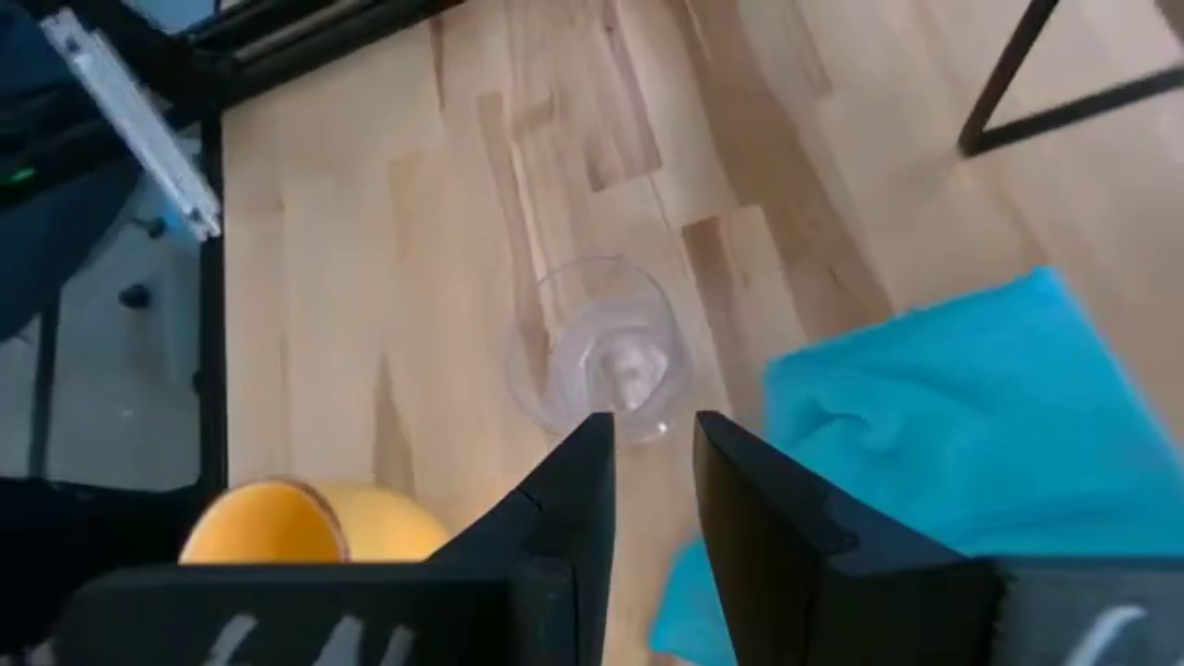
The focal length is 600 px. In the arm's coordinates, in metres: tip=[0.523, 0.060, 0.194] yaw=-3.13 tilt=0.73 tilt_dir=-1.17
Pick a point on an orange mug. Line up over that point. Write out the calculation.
Orange mug: pixel (282, 520)
Going straight down, the gripper lands at: (758, 490)
Offset right in the picture ≈ -0.192 m
Offset up in the picture ≈ -0.016 m
Picture right, in the arm's axes = (cos(yaw), sin(yaw)) = (cos(-3.13), sin(-3.13)) = (-1.000, -0.012)
Picture up, in the arm's axes = (-sin(yaw), cos(yaw)) = (0.012, -1.000)
Move = offset right × picture right + offset up × picture up = -0.192 × (-1.000, -0.012) + (-0.016) × (0.012, -1.000) = (0.192, 0.018) m
Target = tip + move = (0.523, 0.060) + (0.192, 0.018) = (0.715, 0.078) m
Distance to move = √(0.192² + 0.018²) = 0.193 m
Already lined up (within 0.02 m)? 0.193 ≥ 0.02, so no
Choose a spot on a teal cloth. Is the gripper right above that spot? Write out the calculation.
Teal cloth: pixel (964, 413)
Going straight down, the gripper lands at: (758, 490)
Offset right in the picture ≈ 0.089 m
Offset up in the picture ≈ 0.029 m
Picture right, in the arm's axes = (cos(yaw), sin(yaw)) = (cos(-3.13), sin(-3.13)) = (-1.000, -0.012)
Picture up, in the arm's axes = (-sin(yaw), cos(yaw)) = (0.012, -1.000)
Move = offset right × picture right + offset up × picture up = 0.089 × (-1.000, -0.012) + 0.029 × (0.012, -1.000) = (-0.089, -0.030) m
Target = tip + move = (0.523, 0.060) + (-0.089, -0.030) = (0.434, 0.030) m
Distance to move = √((-0.089)² + (-0.030)²) = 0.094 m
Lined up (within 0.02 m)? 0.094 ≥ 0.02, so no
